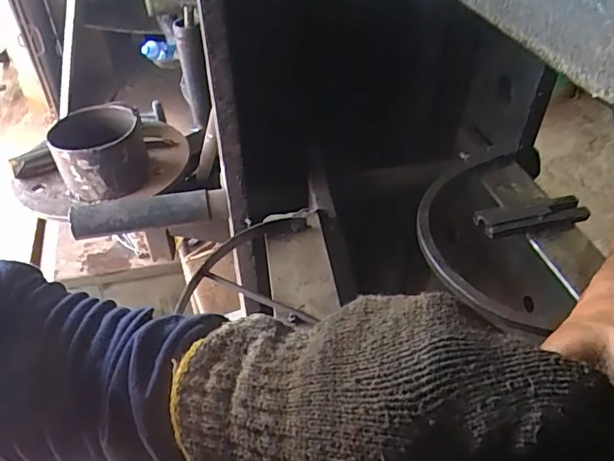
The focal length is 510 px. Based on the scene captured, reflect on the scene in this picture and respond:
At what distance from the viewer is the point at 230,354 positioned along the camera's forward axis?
0.210m

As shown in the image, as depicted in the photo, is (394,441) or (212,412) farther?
(212,412)

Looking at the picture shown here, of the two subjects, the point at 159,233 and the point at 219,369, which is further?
the point at 159,233

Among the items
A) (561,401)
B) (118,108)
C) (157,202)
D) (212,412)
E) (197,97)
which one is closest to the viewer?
(561,401)

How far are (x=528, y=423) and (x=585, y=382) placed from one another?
0.022 metres

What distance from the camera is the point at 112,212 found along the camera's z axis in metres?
0.509

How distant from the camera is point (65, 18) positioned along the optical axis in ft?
7.936

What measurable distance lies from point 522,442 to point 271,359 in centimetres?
9.4

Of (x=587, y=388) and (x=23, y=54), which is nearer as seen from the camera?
(x=587, y=388)

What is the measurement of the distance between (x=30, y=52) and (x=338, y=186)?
236.4 cm

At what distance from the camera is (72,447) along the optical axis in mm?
243

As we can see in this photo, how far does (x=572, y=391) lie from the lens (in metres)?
0.149

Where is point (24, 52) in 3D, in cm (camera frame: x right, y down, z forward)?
(-131.9, -83.4, 236.5)

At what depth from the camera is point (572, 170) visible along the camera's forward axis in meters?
2.334

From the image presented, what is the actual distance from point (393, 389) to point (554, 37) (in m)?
0.111

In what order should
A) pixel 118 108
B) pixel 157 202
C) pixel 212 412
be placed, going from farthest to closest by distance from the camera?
pixel 118 108, pixel 157 202, pixel 212 412

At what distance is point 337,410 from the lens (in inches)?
6.54

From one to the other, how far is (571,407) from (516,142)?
42.8 cm

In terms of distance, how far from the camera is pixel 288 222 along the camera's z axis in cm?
44.0

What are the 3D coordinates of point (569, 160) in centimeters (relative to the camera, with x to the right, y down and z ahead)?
(125.4, -33.3, 241.1)

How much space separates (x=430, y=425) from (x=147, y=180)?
587 mm

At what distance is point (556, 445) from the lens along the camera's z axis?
14.6 centimetres

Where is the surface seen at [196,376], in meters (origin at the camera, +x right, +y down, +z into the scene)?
(-0.044, 0.059, 0.204)
